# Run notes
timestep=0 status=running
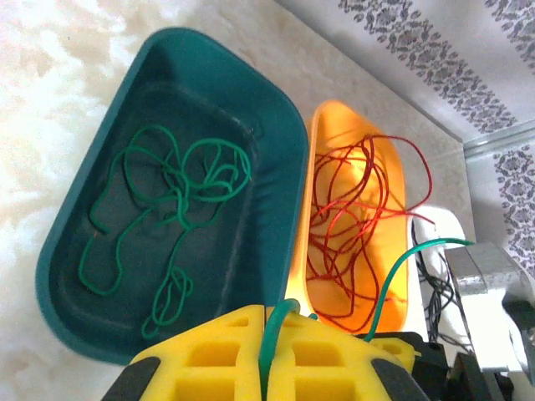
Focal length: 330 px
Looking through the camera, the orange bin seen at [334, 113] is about 369 mm away.
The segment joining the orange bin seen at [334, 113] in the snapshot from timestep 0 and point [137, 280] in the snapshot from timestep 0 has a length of 266 mm.
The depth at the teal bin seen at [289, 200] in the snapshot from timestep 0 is 292 mm.
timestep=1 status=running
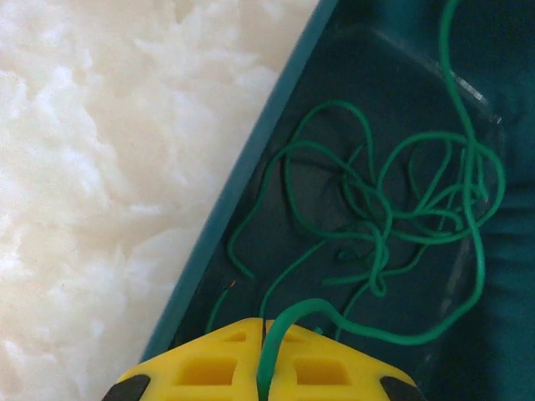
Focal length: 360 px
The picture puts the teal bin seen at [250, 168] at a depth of 108 mm.
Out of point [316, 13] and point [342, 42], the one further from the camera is point [342, 42].
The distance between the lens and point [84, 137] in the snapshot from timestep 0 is 253 mm.
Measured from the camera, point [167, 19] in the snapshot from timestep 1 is 171 mm away.
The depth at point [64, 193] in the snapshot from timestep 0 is 236 mm.
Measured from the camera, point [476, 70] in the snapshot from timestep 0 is 569 mm away.
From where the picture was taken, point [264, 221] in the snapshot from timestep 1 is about 176 mm away.
